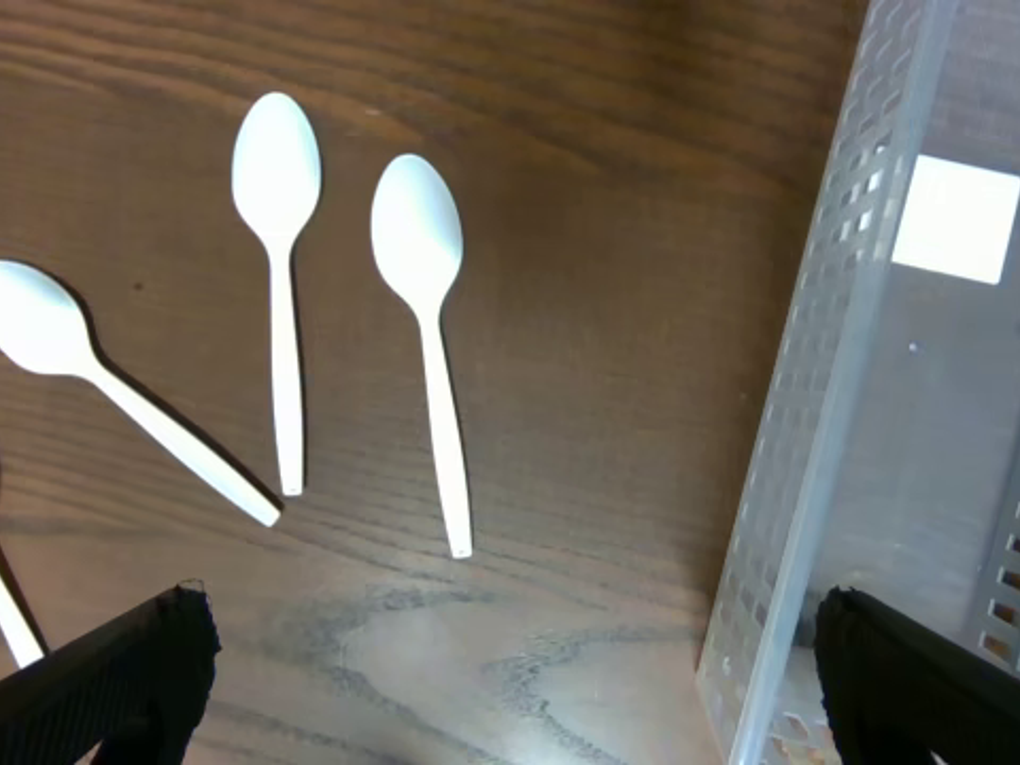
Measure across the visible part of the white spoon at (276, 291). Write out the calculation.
Actual size ≈ 15.0 cm
Endpoints: (276, 94), (276, 451)
Size in pixels = 451 − 94 = 357 px
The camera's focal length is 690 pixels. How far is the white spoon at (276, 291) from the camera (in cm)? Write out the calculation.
Depth = focal length × actual size / size in pixels = 690 × 15.0 / 357 = 29.0 cm
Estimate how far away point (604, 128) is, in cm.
28.6
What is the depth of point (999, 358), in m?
0.282
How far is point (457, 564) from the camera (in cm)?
29.0
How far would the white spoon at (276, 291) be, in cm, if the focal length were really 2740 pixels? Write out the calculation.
Depth = focal length × actual size / size in pixels = 2740 × 15.0 / 357 = 115.1 cm
